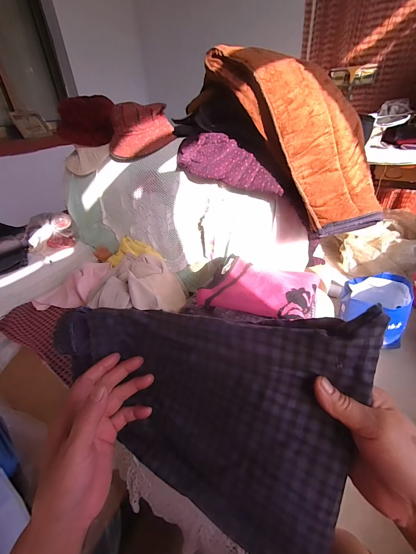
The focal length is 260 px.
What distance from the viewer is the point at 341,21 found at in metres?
1.820

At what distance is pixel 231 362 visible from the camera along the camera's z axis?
0.837 feet

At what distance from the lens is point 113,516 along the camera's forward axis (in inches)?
17.73

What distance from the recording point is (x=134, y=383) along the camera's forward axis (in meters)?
0.302

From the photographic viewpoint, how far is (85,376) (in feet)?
0.925

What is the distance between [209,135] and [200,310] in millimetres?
526

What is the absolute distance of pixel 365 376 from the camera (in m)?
0.216

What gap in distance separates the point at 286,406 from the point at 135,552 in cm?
42.9

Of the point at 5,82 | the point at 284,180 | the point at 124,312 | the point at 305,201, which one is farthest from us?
the point at 5,82

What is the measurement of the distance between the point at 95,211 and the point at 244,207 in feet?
2.169

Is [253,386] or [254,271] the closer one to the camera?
[253,386]

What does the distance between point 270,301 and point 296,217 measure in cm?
27.3

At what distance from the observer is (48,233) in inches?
43.32

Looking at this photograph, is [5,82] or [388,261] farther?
[5,82]

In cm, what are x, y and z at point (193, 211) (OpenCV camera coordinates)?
(-4.6, -21.3, 82.5)

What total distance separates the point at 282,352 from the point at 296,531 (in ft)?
0.523

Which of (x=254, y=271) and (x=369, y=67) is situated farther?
(x=369, y=67)

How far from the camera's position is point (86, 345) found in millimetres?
299

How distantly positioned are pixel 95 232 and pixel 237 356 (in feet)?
3.461

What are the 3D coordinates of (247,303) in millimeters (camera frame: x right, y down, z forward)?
(93, 63, 604)

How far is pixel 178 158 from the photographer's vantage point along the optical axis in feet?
2.608

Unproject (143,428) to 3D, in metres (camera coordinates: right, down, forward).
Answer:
(-0.078, 0.183, 0.309)

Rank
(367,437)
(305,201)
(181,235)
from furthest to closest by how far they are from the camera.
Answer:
(181,235), (305,201), (367,437)
